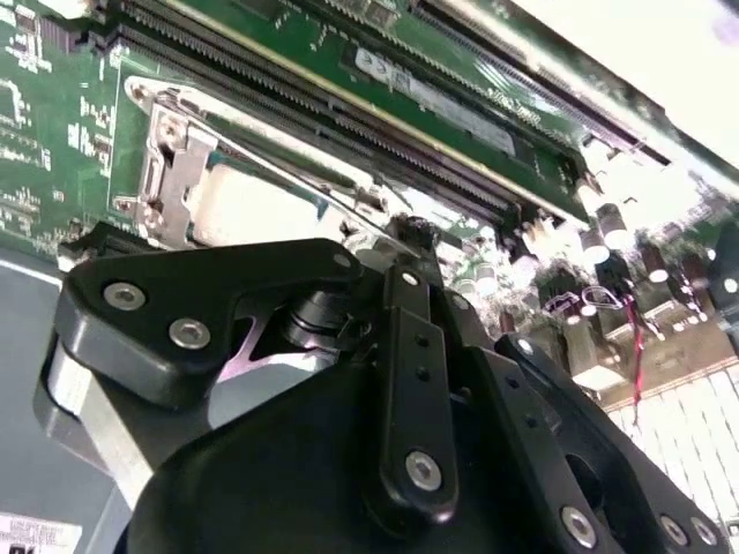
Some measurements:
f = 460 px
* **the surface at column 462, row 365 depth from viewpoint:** 4.0 inches
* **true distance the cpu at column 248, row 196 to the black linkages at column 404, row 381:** 4.1 inches
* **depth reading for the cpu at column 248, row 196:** 6.3 inches
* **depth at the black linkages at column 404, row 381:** 3.1 inches
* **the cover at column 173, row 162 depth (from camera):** 6.0 inches
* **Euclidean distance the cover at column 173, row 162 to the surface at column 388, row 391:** 4.7 inches
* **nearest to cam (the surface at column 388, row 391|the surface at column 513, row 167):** the surface at column 388, row 391
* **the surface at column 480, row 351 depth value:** 3.9 inches
